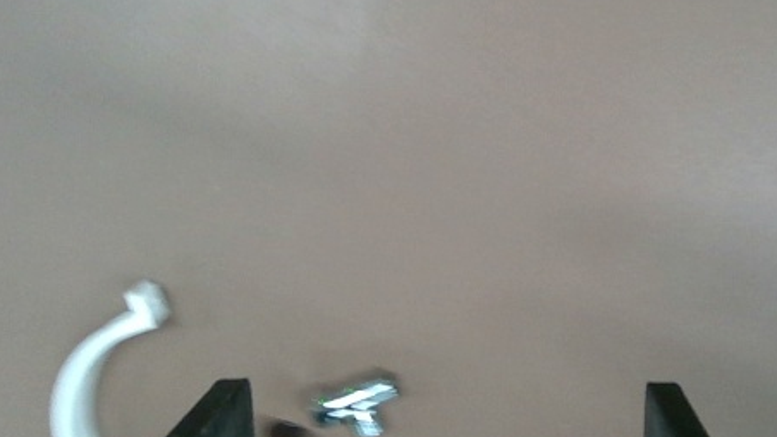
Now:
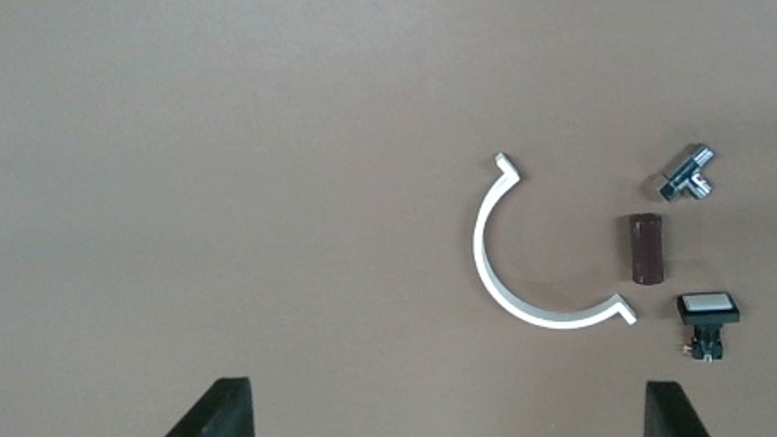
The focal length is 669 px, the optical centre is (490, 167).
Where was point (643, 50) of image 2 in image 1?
[368, 238]
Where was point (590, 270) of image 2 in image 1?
out of view
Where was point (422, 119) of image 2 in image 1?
[78, 201]
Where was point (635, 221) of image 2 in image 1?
[275, 433]
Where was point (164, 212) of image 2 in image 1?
out of view
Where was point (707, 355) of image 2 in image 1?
out of view
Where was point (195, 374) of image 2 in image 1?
out of view
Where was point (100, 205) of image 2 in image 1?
out of view
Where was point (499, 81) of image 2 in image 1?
[188, 198]
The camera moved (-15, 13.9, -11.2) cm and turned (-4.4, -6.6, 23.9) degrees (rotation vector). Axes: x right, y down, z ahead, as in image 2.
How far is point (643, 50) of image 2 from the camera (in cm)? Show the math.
In image 1: (368, 238)
Lens distortion: small
With the camera's turn undone = (368, 238) rotated by (4.4, 6.6, -23.9) degrees = (473, 214)
Disparity in x = 473 - 643 = -170 px
Pixels from centre = 473 - 490 = -17 px
Depth = (focal length · move right - pixels from centre · move ahead) / disparity = (669 · (-15) - (-17) · (-11.2)) / (-170) = (-10035 - 190.4) / (-170) = -10225.4 / (-170) = 60.1 cm
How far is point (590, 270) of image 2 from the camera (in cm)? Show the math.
In image 1: out of view, so can't triangulate
Estimated depth ≈ 63.7 cm
